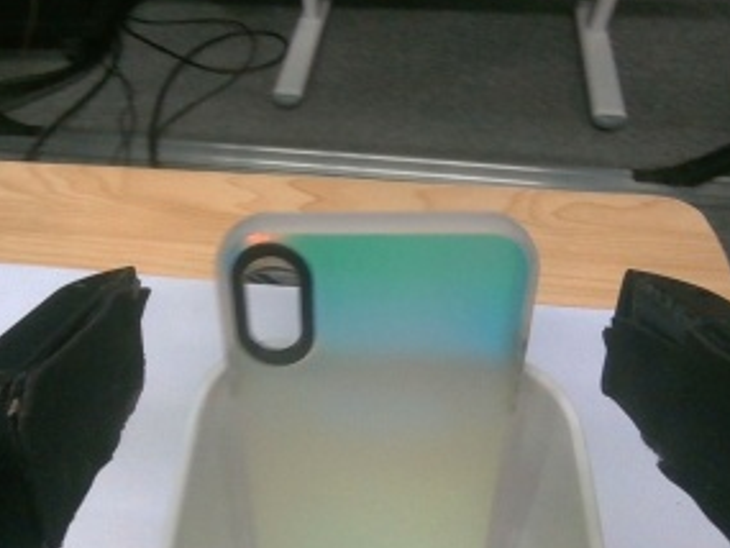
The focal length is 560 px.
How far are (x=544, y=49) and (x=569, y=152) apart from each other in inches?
15.13

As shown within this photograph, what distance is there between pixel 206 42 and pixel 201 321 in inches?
57.31

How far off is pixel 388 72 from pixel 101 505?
138.3 cm

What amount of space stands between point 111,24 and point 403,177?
3.158 ft

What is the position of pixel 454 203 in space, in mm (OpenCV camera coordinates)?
(53, -42, 340)

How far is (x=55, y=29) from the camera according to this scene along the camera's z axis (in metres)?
1.30

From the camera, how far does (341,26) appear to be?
1.56m

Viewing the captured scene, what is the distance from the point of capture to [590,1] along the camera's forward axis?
1.57 meters

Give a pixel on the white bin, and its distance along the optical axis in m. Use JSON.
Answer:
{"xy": [198, 500], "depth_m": 0.119}

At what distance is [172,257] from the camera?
31.0 cm

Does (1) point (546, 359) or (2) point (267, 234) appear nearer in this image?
(2) point (267, 234)

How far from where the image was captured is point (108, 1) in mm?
1444

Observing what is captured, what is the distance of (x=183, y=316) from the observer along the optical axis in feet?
0.88

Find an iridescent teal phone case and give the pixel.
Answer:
[377, 308]

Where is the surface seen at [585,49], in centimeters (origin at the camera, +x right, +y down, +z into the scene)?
(55.5, -56.9, 145.3)

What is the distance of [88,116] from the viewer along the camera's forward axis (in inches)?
52.18

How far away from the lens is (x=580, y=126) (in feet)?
4.41

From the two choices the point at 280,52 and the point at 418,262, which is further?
the point at 280,52

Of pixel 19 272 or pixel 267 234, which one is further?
pixel 19 272
